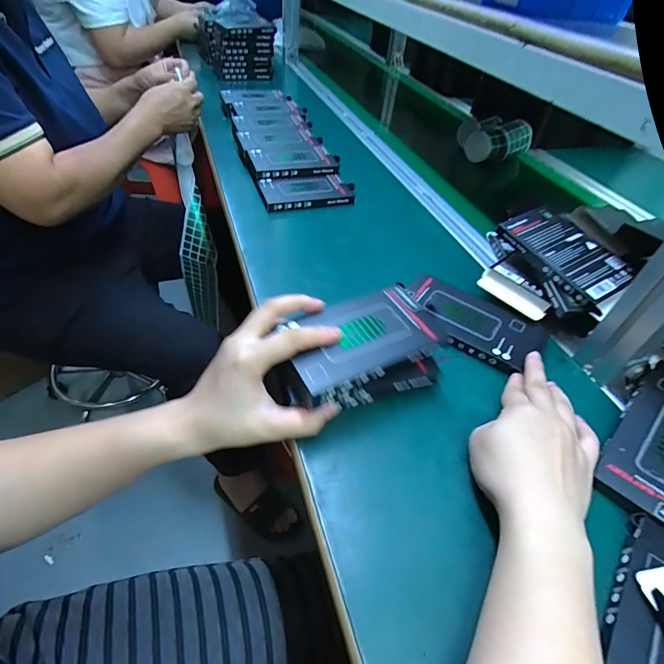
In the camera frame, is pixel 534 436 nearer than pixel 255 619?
Yes

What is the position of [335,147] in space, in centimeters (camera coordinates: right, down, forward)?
(0.6, -31.9, 67.3)

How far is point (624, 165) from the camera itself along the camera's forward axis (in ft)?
3.029

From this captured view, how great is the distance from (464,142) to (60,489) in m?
0.813

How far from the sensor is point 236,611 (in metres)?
0.398

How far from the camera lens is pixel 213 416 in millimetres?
303

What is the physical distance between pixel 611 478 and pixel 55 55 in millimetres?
1109

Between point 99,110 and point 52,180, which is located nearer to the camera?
point 52,180

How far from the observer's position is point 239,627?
1.273ft

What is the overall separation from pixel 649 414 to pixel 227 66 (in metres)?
1.105

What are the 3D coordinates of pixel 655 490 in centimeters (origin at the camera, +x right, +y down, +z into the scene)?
(23.9, 11.7, 28.8)

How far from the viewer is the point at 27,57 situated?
2.049ft

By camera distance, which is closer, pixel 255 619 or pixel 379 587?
pixel 379 587

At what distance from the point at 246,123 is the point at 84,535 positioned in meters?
0.947

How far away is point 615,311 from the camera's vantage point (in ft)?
1.160

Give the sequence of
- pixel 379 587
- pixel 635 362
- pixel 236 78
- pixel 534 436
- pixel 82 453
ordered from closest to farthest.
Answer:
pixel 379 587 → pixel 534 436 → pixel 82 453 → pixel 635 362 → pixel 236 78

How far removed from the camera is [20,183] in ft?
1.790

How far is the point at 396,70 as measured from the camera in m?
1.216

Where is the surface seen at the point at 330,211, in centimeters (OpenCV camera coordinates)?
(-0.2, -17.7, 57.2)

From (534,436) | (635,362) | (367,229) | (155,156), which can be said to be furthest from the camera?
(155,156)

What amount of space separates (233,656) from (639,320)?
48.2 centimetres

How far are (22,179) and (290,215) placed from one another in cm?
37.8

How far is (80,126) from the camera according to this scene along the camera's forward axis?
632mm
